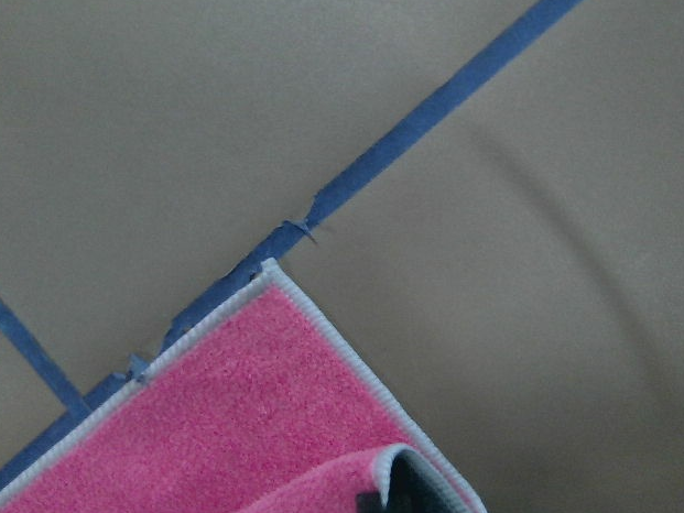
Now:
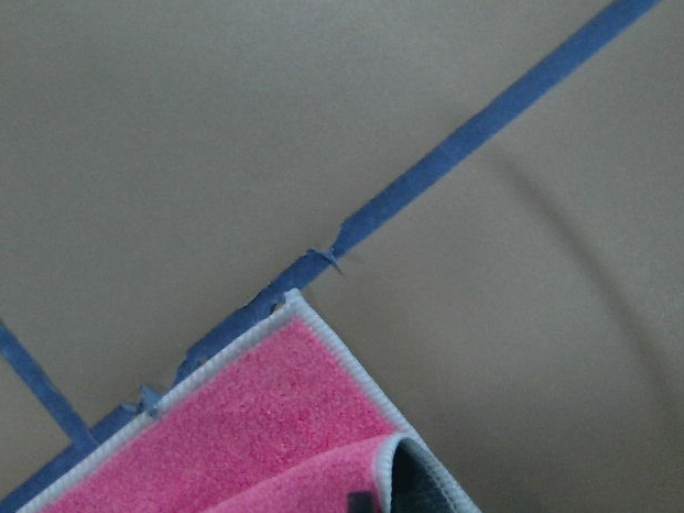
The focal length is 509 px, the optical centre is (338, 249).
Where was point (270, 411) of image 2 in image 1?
[251, 375]
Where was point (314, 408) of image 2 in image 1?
[292, 372]
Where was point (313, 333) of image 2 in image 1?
[289, 299]
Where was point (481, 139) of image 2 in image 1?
[445, 111]
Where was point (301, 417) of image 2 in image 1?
[280, 380]
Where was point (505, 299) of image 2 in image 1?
[471, 264]
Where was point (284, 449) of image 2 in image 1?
[265, 411]
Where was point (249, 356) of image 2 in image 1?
[230, 323]
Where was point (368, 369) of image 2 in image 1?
[343, 334]
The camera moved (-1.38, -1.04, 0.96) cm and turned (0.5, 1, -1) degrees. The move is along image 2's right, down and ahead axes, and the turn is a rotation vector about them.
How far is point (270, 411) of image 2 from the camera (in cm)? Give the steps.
Same point in image 1: (251, 375)
Lens distortion: small
Corrected for the turn = (251, 375) rotated by (-0.5, -1, 1) degrees = (239, 379)
Parallax in y = 379 − 411 = -32 px
Pixels from centre = 379 − 249 = 130 px
Depth = (focal length × move down − pixels from centre × move ahead) / parallax = (509 × (-1.04) − 130 × 0.96) / (-32) = (-529.36 − 124.8) / (-32) = -654.16 / (-32) = 20.4 cm
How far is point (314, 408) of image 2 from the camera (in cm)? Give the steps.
Same point in image 1: (292, 372)
Lens distortion: small
Corrected for the turn = (292, 372) rotated by (-0.5, -1, 1) degrees = (281, 376)
Parallax in x = 281 − 314 = -33 px
Pixels from centre = 281 − 338 = -57 px
Depth = (focal length × move right − pixels from centre × move ahead) / parallax = (509 × (-1.38) − (-57) × 0.96) / (-33) = (-702.42 − (-54.72)) / (-33) = -647.7 / (-33) = 19.6 cm
